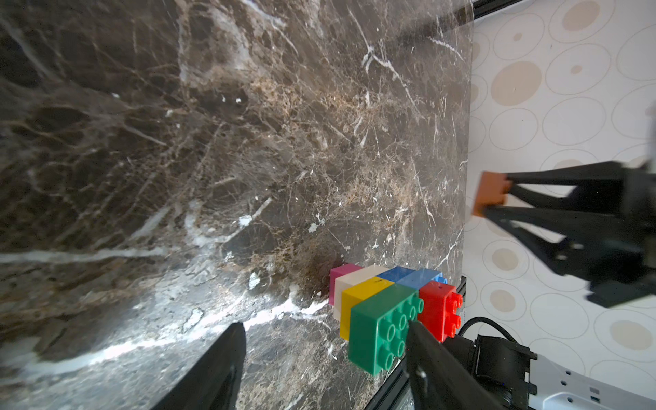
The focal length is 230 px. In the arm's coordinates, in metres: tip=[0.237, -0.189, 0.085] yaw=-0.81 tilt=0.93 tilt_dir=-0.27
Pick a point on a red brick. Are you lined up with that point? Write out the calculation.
Red brick: at (438, 308)
Going straight down, the gripper lands at: (234, 286)
Error right in the picture ≈ 0.110 m
Error up in the picture ≈ -0.025 m
Picture right, in the arm's axes = (cos(yaw), sin(yaw)) = (cos(-0.81), sin(-0.81)) = (0.689, -0.724)
Picture up, in the arm's axes = (-sin(yaw), cos(yaw)) = (0.724, 0.689)
Move = error right · picture right + error up · picture up = 0.110 · (0.689, -0.724) + (-0.025) · (0.724, 0.689) = (0.058, -0.097) m
New position = tip + move = (0.237, -0.189) + (0.058, -0.097) = (0.295, -0.286) m
Distance to move = √(0.058² + (-0.097)²) = 0.113 m
Lined up (within 0.02 m)? 0.113 ≥ 0.02, so no
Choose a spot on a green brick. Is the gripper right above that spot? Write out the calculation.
Green brick: at (383, 326)
Going straight down, the gripper lands at: (234, 286)
Error right in the picture ≈ 0.051 m
Error up in the picture ≈ -0.019 m
Picture right, in the arm's axes = (cos(yaw), sin(yaw)) = (cos(-0.81), sin(-0.81)) = (0.689, -0.724)
Picture up, in the arm's axes = (-sin(yaw), cos(yaw)) = (0.724, 0.689)
Move = error right · picture right + error up · picture up = 0.051 · (0.689, -0.724) + (-0.019) · (0.724, 0.689) = (0.021, -0.050) m
New position = tip + move = (0.237, -0.189) + (0.021, -0.050) = (0.258, -0.239) m
Distance to move = √(0.021² + (-0.050)²) = 0.054 m
Lined up (within 0.02 m)? 0.054 ≥ 0.02, so no
